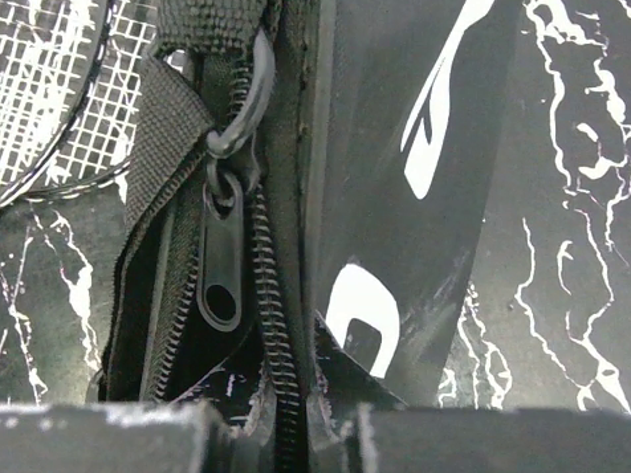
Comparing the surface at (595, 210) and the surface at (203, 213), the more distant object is the surface at (595, 210).
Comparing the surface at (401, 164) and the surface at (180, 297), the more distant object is the surface at (401, 164).
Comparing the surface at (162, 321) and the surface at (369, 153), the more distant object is the surface at (369, 153).
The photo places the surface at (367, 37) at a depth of 0.271m.
